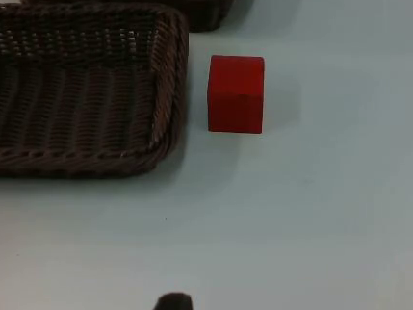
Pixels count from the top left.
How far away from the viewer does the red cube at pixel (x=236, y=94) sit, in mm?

Approx. 487mm.

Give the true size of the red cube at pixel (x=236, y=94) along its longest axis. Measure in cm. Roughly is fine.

Approx. 7cm.

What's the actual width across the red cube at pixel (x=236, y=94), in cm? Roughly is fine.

Approx. 5cm.

